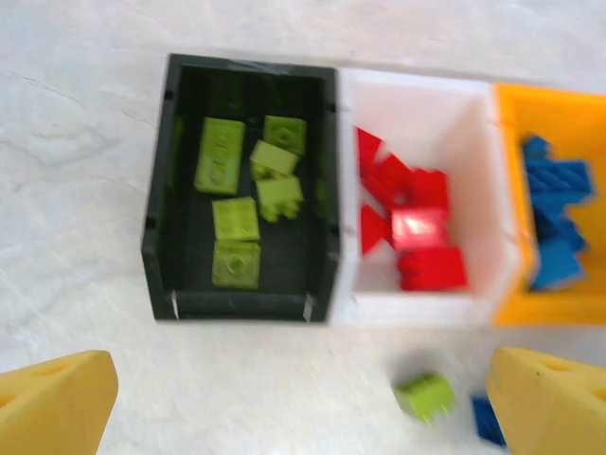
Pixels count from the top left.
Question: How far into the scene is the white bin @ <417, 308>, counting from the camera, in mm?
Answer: 266 mm.

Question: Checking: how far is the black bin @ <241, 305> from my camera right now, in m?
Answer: 0.253 m.

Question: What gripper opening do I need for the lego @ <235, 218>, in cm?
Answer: 3.3 cm.

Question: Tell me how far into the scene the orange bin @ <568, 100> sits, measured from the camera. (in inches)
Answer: 11.5 in.

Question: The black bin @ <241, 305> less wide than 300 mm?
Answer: Yes.

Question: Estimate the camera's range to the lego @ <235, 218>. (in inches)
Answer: 11.3 in.

